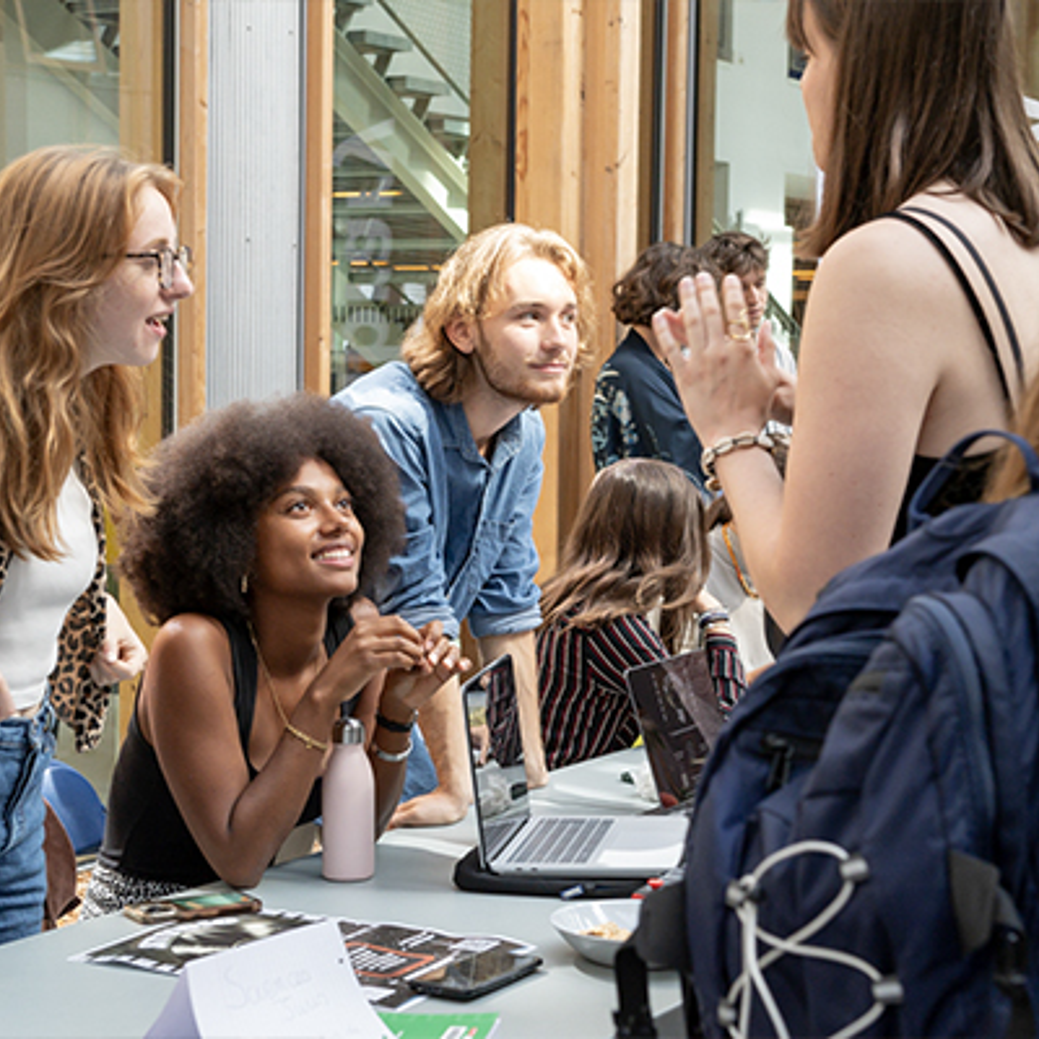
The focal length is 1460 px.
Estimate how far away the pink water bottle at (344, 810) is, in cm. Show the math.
Opposite edges: (349, 717), (348, 882)
Real span across the line of sight ~ 23.7 cm
Span in pixels = sqrt((349 - 348)**2 + (882 - 717)**2) = 165 px
Distance from the camera = focal length * real span / span in pixels = 1460 * 23.7 / 165 = 209.7 cm
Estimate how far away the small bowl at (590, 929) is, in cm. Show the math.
Opposite edges: (549, 919), (638, 919)
Real span across the line of sight ~ 10.9 cm
Span in pixels = 638 - 549 = 89 px
Distance from the camera = focal length * real span / span in pixels = 1460 * 10.9 / 89 = 178.8 cm
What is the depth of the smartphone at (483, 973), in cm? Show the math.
Opposite edges: (420, 994), (531, 953)
Real span across the line of sight ~ 13.4 cm
Span in pixels = sqrt((531 - 420)**2 + (994 - 953)**2) = 118 px
Distance from the camera = focal length * real span / span in pixels = 1460 * 13.4 / 118 = 165.8 cm
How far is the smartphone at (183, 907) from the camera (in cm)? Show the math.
Opposite edges: (123, 913), (258, 898)
Real span across the line of sight ~ 17.7 cm
Span in pixels = sqrt((258 - 123)**2 + (913 - 898)**2) = 136 px
Distance from the camera = focal length * real span / span in pixels = 1460 * 17.7 / 136 = 190.0 cm
